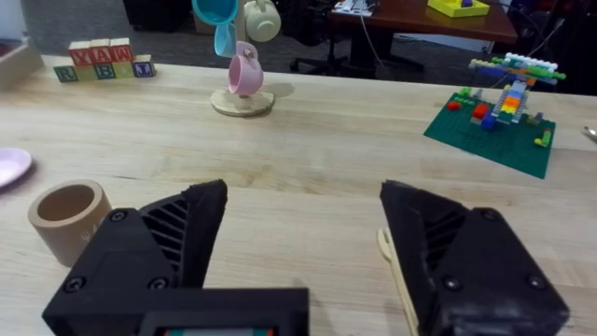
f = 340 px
[INFO] pixel 365,241 distance from viewpoint (centimetres): 35.0
[INFO] pixel 318,184 depth from viewpoint (centimetres): 41.3
[INFO] camera depth of pixel 159,69 (centimetres): 63.3
[INFO] pixel 450,18 ↔ pixel 318,184 distance (centimetres): 116.8
[INFO] depth at pixel 450,18 (centimetres): 128.0
[INFO] depth of pixel 304,241 (centimetres): 34.7
